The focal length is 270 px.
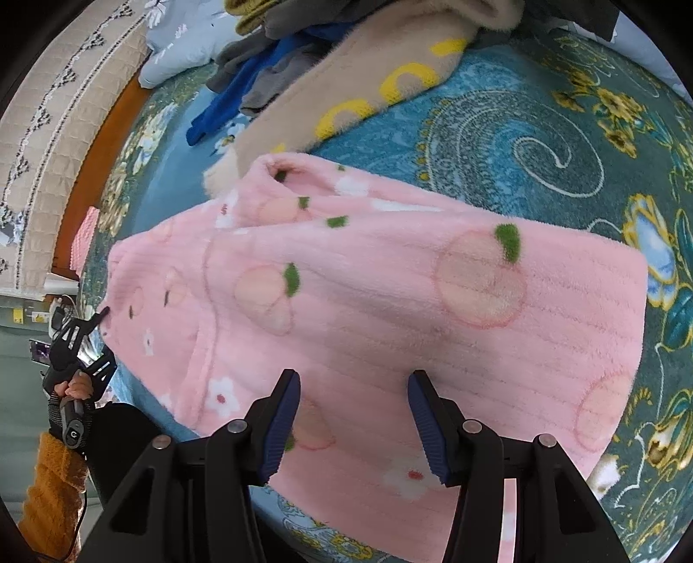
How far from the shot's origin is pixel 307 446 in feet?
0.46

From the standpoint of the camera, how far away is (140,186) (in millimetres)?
376

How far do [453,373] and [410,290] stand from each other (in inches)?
1.63

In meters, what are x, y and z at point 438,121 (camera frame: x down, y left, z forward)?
(-0.141, -0.068, 0.163)

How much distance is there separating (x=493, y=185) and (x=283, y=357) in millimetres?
169

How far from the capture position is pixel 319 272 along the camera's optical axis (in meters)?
0.12

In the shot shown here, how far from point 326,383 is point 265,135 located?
0.23m

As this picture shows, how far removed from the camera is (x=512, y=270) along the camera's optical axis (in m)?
0.09

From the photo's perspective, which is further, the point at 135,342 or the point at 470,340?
the point at 135,342

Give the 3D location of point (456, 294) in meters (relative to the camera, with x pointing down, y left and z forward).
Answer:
(-0.004, -0.043, 0.102)

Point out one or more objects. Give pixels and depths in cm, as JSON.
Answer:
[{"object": "fluffy pink garment", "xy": [389, 303], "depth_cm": 11.4}, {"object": "teal patterned blanket", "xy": [540, 142], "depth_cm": 13.2}]

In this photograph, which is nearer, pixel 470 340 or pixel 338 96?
pixel 470 340

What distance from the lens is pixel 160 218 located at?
0.31 m

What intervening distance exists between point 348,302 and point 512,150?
15.9 cm

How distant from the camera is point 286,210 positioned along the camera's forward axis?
0.16m

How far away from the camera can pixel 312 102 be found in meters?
0.20

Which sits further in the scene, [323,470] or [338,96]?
[338,96]

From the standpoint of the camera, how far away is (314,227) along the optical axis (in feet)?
0.41
